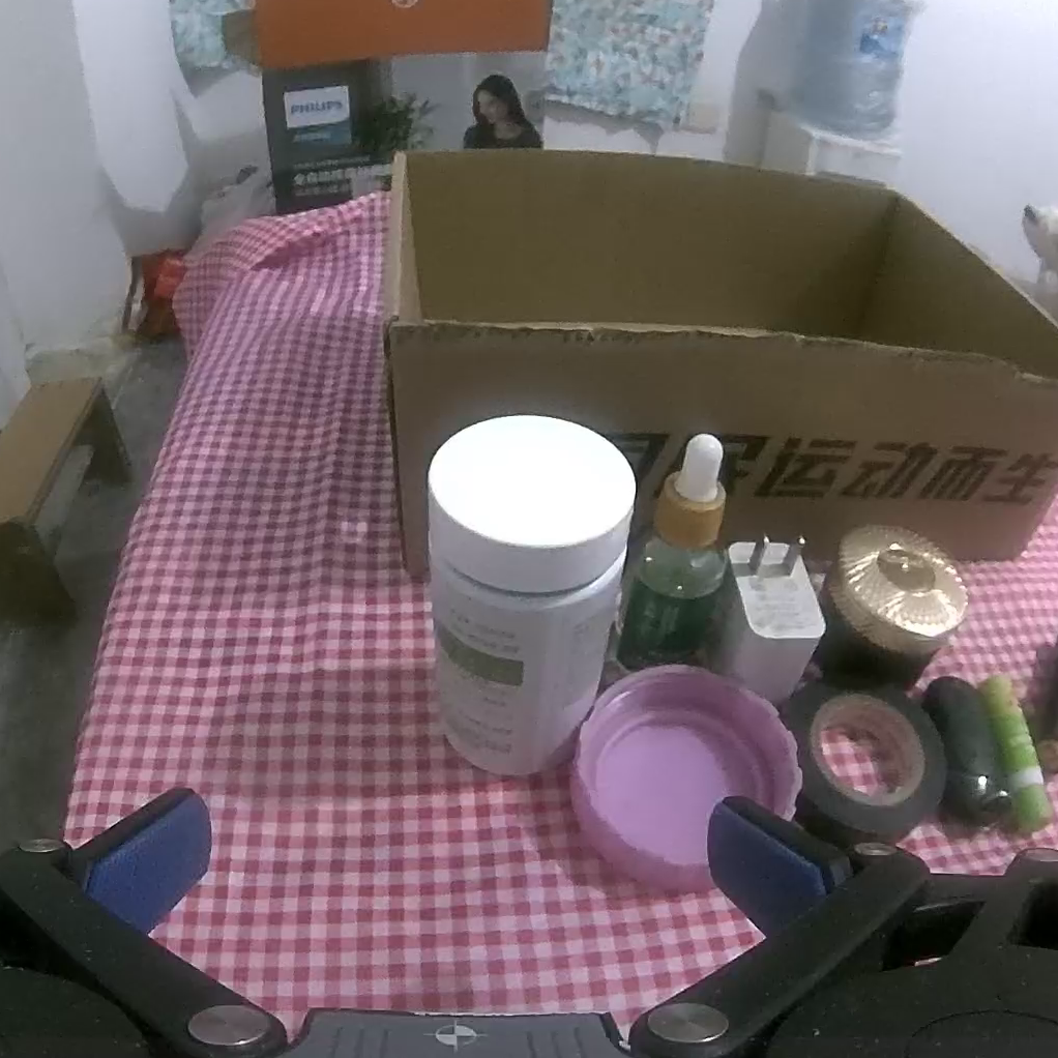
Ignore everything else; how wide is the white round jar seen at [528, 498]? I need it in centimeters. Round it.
5 cm wide.
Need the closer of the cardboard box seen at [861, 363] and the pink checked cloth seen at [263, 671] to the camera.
Should be the cardboard box.
